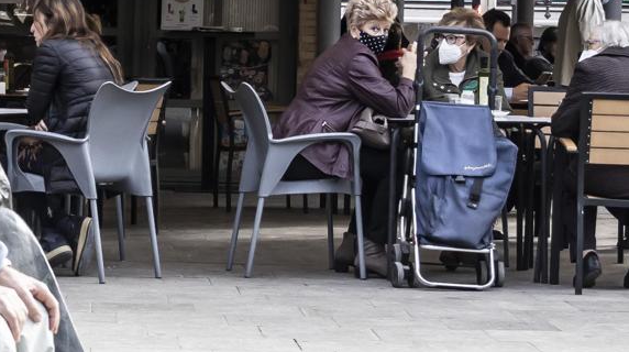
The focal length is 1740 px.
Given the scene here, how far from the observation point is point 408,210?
29.0 ft

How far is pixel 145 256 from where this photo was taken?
9694mm

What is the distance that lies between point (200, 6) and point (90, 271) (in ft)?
19.7

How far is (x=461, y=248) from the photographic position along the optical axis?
861 centimetres

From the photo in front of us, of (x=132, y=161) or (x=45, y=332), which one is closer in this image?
(x=45, y=332)

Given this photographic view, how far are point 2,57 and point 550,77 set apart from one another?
15.2ft

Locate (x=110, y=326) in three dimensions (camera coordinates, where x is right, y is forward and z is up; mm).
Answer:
(-833, 7062, -615)

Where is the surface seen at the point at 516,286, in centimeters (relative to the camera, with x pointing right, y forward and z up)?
(102, 892, -56)

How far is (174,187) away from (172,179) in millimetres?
134

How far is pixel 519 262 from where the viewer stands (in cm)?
975

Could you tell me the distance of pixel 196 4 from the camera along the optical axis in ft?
47.8

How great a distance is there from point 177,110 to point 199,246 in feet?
14.3

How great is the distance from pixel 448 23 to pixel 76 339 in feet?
21.1

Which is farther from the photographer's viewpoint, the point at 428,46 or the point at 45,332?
the point at 428,46

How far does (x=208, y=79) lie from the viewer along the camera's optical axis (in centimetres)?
1437

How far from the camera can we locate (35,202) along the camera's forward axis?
9.02m

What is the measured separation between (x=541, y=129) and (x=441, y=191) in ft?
3.04

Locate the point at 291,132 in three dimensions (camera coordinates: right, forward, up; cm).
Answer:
(-12, 910, 23)

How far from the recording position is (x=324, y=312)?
768cm

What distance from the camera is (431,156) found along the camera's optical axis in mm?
8556
